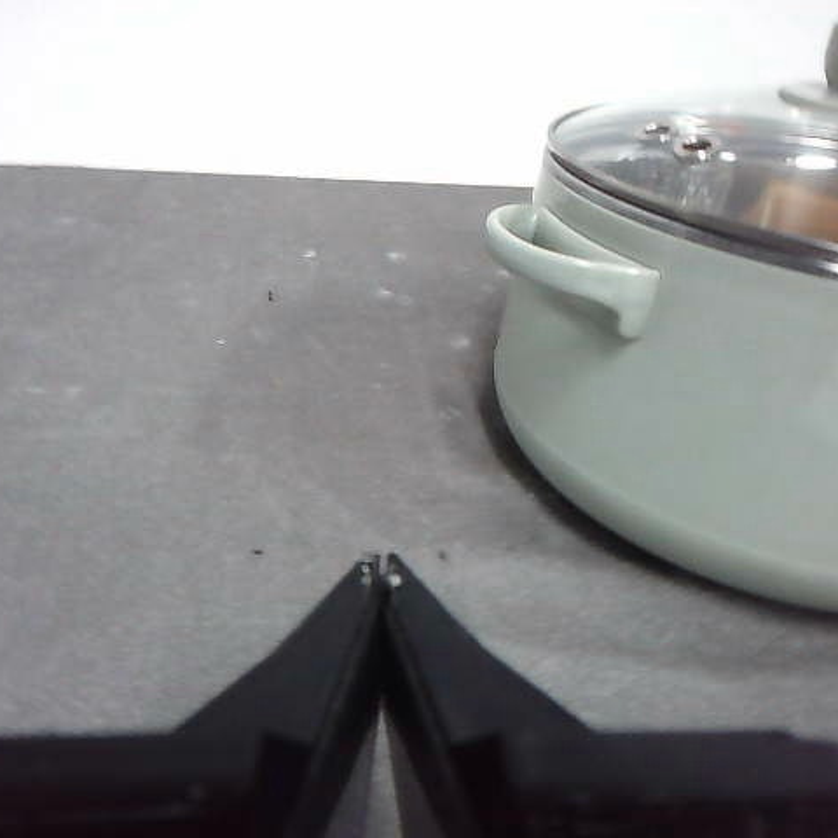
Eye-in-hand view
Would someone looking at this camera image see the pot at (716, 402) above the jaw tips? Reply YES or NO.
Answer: YES
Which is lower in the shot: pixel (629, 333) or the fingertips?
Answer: the fingertips
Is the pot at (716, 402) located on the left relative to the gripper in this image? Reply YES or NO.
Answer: NO
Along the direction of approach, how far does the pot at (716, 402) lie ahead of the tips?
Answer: about 13.0 cm
